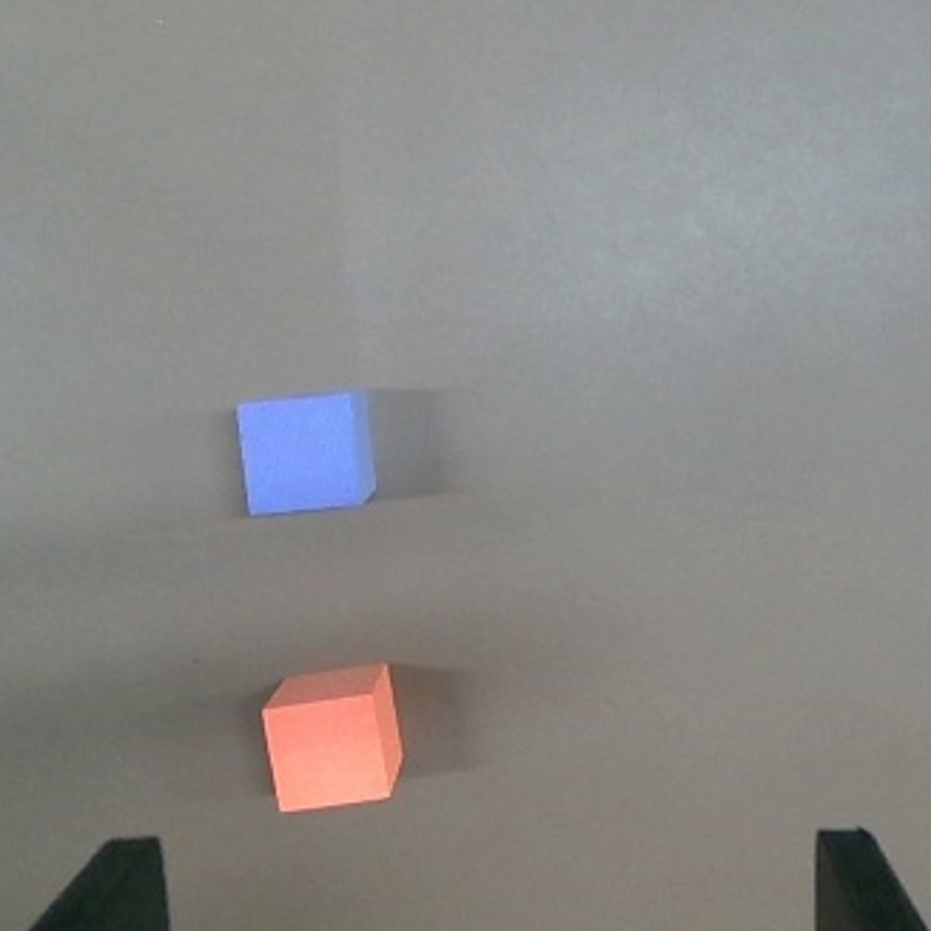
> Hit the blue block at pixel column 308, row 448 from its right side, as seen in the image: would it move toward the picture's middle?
no
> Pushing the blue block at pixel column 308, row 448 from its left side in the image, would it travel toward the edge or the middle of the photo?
the middle
